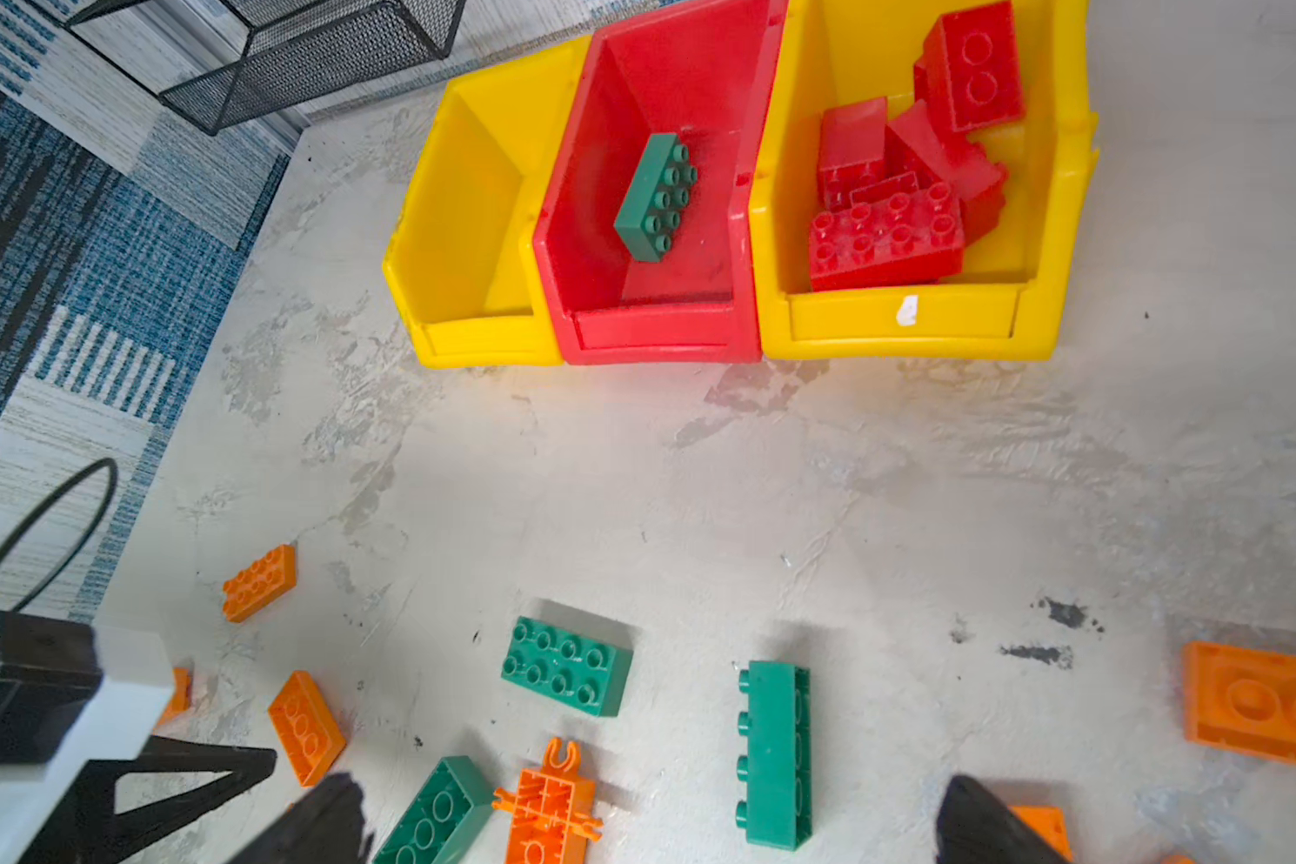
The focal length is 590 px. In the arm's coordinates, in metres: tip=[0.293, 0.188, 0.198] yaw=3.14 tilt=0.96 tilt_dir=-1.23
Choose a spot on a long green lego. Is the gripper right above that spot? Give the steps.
Long green lego: pixel (772, 766)
Spot straight below the gripper: (836, 784)
Gap right in the picture ≈ -0.018 m
Gap up in the picture ≈ 0.007 m
Picture right, in the arm's axes = (cos(yaw), sin(yaw)) = (cos(3.14), sin(3.14)) = (-1.000, 0.002)
Picture up, in the arm's axes = (-sin(yaw), cos(yaw)) = (-0.002, -1.000)
Move = gap right · picture right + gap up · picture up = -0.018 · (-1.000, 0.002) + 0.007 · (-0.002, -1.000) = (0.018, -0.007) m
New position = tip + move = (0.293, 0.188) + (0.018, -0.007) = (0.311, 0.181) m
Distance to move = √(0.018² + (-0.007)²) = 0.019 m
Lined up (within 0.02 m)? 0.019 < 0.02, so yes
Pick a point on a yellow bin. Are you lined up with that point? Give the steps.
Yellow bin: pixel (859, 16)
Spot straight below the gripper: (836, 784)
Gap right in the picture ≈ 0.066 m
Gap up in the picture ≈ 0.330 m
Picture right, in the arm's axes = (cos(yaw), sin(yaw)) = (cos(3.14), sin(3.14)) = (-1.000, 0.002)
Picture up, in the arm's axes = (-sin(yaw), cos(yaw)) = (-0.002, -1.000)
Move = gap right · picture right + gap up · picture up = 0.066 · (-1.000, 0.002) + 0.330 · (-0.002, -1.000) = (-0.067, -0.330) m
New position = tip + move = (0.293, 0.188) + (-0.067, -0.330) = (0.226, -0.142) m
Distance to move = √((-0.067)² + (-0.330)²) = 0.337 m
Lined up (within 0.02 m)? 0.337 ≥ 0.02, so no
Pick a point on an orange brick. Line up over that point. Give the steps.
Orange brick: pixel (303, 720)
Spot straight below the gripper: (836, 784)
Gap right in the picture ≈ -0.327 m
Gap up in the picture ≈ 0.034 m
Picture right, in the arm's axes = (cos(yaw), sin(yaw)) = (cos(3.14), sin(3.14)) = (-1.000, 0.002)
Picture up, in the arm's axes = (-sin(yaw), cos(yaw)) = (-0.002, -1.000)
Move = gap right · picture right + gap up · picture up = -0.327 · (-1.000, 0.002) + 0.034 · (-0.002, -1.000) = (0.327, -0.035) m
New position = tip + move = (0.293, 0.188) + (0.327, -0.035) = (0.620, 0.153) m
Distance to move = √(0.327² + (-0.035)²) = 0.329 m
Lined up before the move (within 0.02 m)? 0.329 ≥ 0.02, so no
